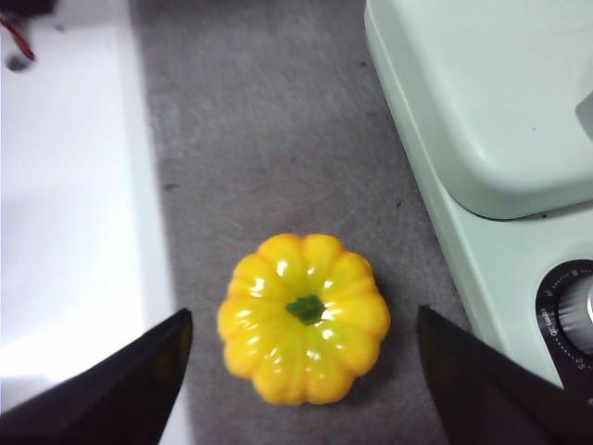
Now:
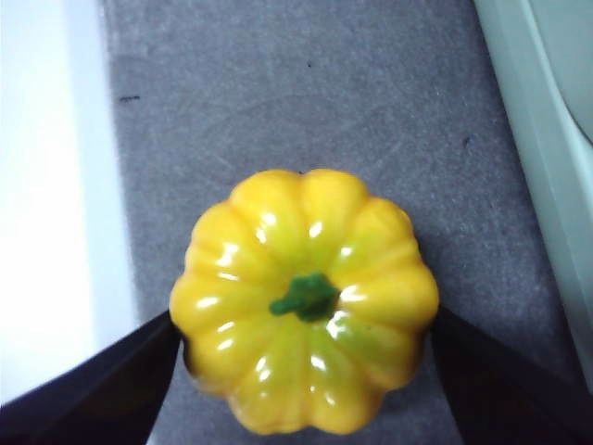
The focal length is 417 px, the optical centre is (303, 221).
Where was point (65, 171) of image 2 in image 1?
[126, 236]
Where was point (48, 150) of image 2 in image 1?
[114, 223]
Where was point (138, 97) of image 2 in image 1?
[177, 185]
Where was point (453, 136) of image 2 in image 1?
[390, 201]
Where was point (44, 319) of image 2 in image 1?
[111, 339]
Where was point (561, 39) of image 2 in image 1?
[430, 143]
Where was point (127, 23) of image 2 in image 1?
[168, 138]
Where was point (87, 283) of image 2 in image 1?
[142, 312]
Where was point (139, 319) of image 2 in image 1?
hidden
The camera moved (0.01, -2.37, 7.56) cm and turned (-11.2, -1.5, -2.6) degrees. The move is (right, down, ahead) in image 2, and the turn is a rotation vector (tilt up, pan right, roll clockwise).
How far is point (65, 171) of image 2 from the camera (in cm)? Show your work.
Same point in image 1: (126, 236)
Lens distortion: small
Without the rotation = (126, 236) rotated by (11.2, 1.5, 2.6) degrees = (138, 146)
Shift in x = 138 - 65 = 73 px
Pixels from centre = 138 - 303 = -165 px
Depth = (focal length * move right - pixels from centre * move ahead) / shift = (417 * 0.01 - (-165) * 7.56) / 73 = (4.17 - (-1247.4)) / 73 = 1251.57 / 73 = 17.1 cm
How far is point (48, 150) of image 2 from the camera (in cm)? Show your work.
Same point in image 1: (114, 223)
Lens distortion: small
Without the rotation = (114, 223) rotated by (11.2, 1.5, 2.6) degrees = (125, 132)
Shift in x = 125 - 48 = 77 px
Pixels from centre = 125 - 303 = -178 px
Depth = (focal length * move right - pixels from centre * move ahead) / shift = (417 * 0.01 - (-178) * 7.56) / 77 = (4.17 - (-1345.68)) / 77 = 1349.85 / 77 = 17.5 cm
